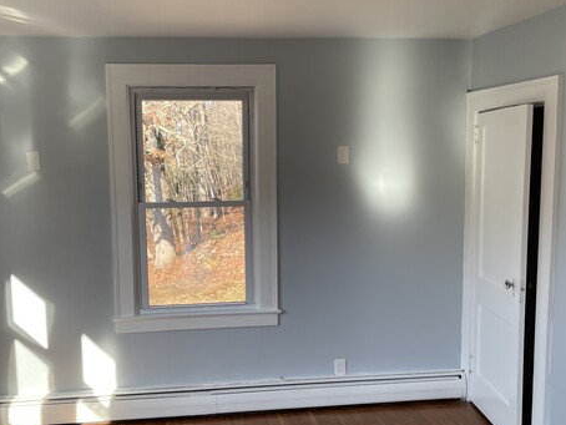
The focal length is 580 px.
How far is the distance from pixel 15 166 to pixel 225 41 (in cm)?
144

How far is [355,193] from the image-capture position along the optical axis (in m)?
3.71

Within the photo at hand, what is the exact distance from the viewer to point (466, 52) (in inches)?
149

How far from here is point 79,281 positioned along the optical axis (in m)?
3.42

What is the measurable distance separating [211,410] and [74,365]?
90 cm

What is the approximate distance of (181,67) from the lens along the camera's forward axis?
343cm

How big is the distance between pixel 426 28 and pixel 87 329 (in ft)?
8.76

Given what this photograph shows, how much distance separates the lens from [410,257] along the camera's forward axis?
3809mm

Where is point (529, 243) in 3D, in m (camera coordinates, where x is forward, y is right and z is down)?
(3.14, 1.29, 0.17)

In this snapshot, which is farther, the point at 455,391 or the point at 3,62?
the point at 455,391

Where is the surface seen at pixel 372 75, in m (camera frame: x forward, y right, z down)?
(3.68, 0.55, -0.85)

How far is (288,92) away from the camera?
141 inches

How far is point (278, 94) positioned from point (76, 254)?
1.56m

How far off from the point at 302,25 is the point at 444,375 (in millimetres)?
2391

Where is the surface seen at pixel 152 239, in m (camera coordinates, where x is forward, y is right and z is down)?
(3.56, -0.81, 0.17)

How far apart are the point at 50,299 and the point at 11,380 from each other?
1.82ft

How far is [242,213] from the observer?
3651 millimetres

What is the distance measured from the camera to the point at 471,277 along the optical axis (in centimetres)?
377

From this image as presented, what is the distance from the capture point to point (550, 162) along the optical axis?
2.97 meters

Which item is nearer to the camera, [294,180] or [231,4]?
[231,4]
